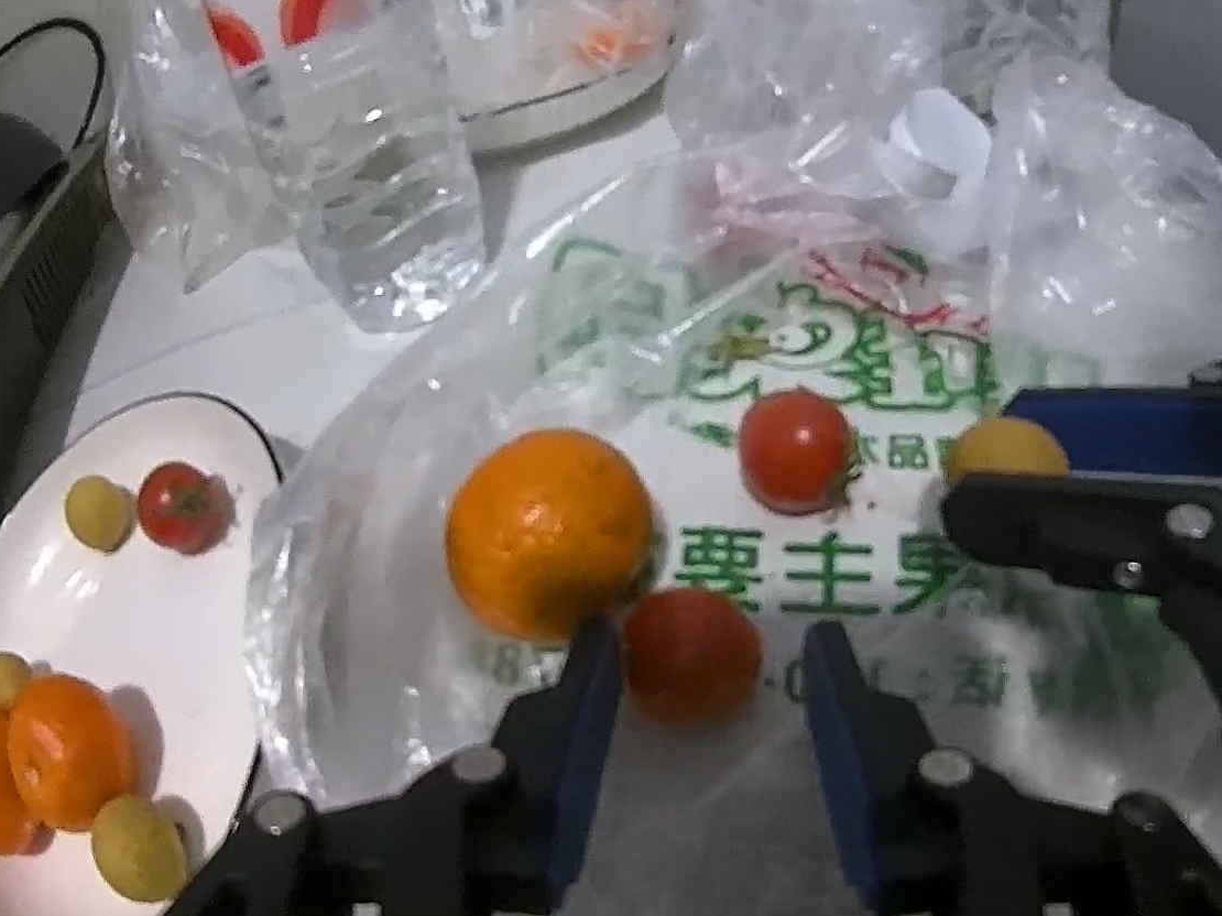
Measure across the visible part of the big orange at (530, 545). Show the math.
Actual size ≈ 4.3 cm
Edges: (456, 591), (640, 478)
Size in pixels = √((640 - 456)² + (591 - 478)²) = 216 px
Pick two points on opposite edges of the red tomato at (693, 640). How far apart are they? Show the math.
Actual size ≈ 2.7 cm
Edges: (693, 587), (693, 727)
Size in pixels = 727 - 587 = 140 px
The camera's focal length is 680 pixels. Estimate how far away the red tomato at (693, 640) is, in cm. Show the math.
Depth = focal length · actual size / size in pixels = 680 · 2.7 / 140 = 13.1 cm
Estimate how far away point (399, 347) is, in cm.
21.5
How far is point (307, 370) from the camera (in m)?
0.21
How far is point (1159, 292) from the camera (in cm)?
17.0
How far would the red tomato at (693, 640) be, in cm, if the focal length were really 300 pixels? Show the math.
Depth = focal length · actual size / size in pixels = 300 · 2.7 / 140 = 5.8 cm
